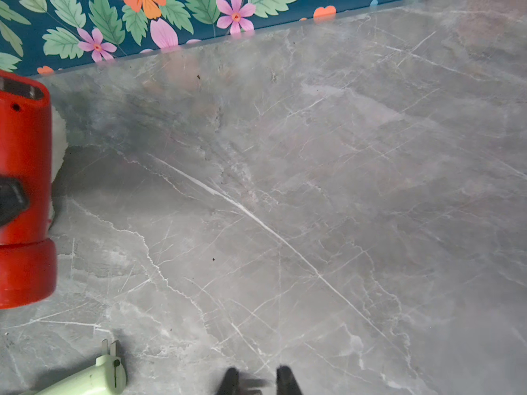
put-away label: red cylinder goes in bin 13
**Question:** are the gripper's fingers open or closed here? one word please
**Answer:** open

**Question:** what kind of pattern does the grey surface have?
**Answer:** it has a marble look with thin white veins running across it.

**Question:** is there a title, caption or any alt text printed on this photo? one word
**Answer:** no

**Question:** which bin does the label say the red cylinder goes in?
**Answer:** bin 13

**Question:** Would a 10 cm advance of the TCP along its approach vector fall short of the point near <8, 164>? True or false?
**Answer:** false

**Question:** Camera view: the point near <8, 164> left or right of the gripper?
**Answer:** left

